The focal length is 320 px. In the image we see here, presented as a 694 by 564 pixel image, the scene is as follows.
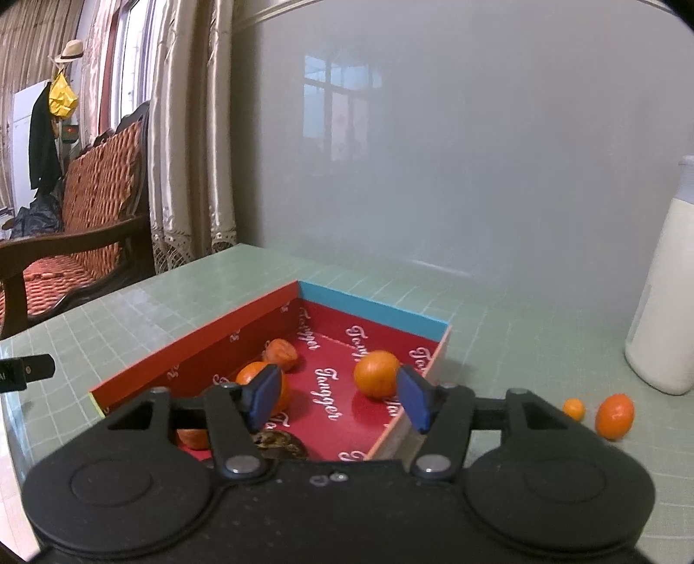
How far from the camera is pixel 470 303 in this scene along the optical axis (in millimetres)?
426

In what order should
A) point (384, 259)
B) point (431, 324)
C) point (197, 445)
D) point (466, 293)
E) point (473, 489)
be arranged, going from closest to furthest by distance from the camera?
point (473, 489)
point (197, 445)
point (431, 324)
point (466, 293)
point (384, 259)

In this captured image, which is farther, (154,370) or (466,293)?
(466,293)

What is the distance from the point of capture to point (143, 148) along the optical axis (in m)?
0.662

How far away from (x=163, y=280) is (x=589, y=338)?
638 mm

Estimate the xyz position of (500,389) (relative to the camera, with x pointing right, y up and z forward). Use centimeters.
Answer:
(14.9, -8.6, 26.3)

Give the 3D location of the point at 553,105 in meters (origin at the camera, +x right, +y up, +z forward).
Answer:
(0.279, 0.249, 0.297)

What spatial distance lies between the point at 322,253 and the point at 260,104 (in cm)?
35.2

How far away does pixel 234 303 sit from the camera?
1.330ft

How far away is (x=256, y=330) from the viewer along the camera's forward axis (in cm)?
29.5

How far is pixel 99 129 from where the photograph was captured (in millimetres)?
1269

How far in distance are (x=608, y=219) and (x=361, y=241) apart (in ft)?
1.304

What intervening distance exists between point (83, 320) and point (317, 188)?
44.7 centimetres

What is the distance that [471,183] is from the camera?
1.332 ft

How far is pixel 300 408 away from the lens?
24.4 cm

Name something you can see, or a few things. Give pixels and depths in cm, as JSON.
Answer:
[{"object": "red box", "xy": [243, 334], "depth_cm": 28.2}]

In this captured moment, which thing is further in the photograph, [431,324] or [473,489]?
[431,324]

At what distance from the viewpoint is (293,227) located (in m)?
0.631
